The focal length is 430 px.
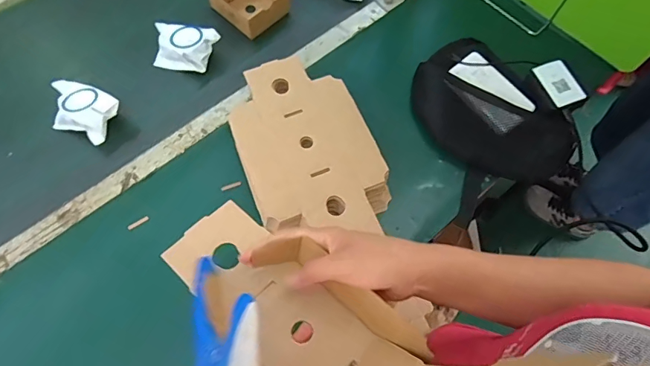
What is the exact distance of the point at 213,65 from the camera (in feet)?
2.492

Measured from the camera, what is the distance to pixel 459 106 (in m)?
0.702

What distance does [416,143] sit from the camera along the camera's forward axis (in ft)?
2.302

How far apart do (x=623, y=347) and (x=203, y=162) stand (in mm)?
561

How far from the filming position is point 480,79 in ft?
2.276

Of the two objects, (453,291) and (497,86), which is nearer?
(453,291)

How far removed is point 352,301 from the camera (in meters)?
0.412

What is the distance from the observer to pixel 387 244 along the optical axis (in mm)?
373

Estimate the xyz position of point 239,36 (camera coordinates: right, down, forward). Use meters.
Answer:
(-0.154, -0.261, 0.771)

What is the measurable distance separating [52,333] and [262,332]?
1.152ft

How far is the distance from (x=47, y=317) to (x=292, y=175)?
0.377 metres

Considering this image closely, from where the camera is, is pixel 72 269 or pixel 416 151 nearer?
pixel 72 269

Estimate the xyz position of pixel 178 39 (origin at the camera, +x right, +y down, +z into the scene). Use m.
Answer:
(-0.243, -0.239, 0.716)

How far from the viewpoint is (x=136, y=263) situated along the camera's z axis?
0.617 meters

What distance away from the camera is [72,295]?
1.932ft

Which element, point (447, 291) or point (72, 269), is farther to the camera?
point (72, 269)

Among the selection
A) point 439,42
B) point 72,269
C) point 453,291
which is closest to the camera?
point 453,291

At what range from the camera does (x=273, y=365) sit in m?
0.382

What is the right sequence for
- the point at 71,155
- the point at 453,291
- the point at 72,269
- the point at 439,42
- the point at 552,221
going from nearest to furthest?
the point at 453,291 < the point at 72,269 < the point at 71,155 < the point at 439,42 < the point at 552,221

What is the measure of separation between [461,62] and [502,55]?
0.462 ft

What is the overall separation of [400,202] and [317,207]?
0.436 feet

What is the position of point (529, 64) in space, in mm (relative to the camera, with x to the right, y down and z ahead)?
(339, -196, 714)

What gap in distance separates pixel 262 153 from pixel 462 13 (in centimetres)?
48.0
